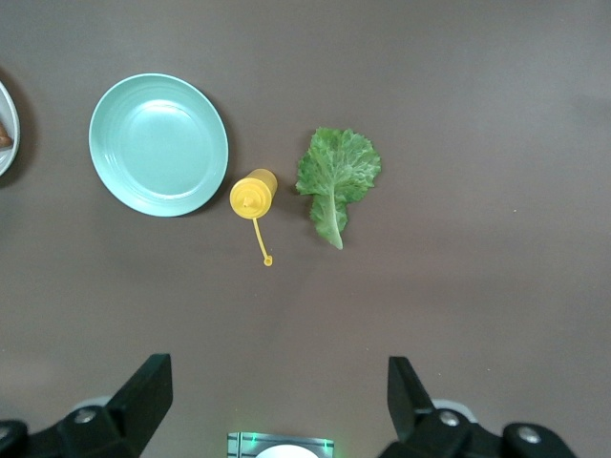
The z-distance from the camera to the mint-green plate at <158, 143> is 54.0 cm.
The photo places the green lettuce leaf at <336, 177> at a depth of 53.5 cm.
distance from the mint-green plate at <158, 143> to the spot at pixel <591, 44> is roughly 62.1 cm
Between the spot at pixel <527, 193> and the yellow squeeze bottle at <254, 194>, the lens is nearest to the yellow squeeze bottle at <254, 194>.
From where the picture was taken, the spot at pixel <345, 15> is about 49.6 cm away.
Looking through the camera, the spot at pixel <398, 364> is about 13.8 cm away.
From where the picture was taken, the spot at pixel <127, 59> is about 51.6 cm away.
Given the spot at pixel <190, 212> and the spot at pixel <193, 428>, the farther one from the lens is the spot at pixel <193, 428>.
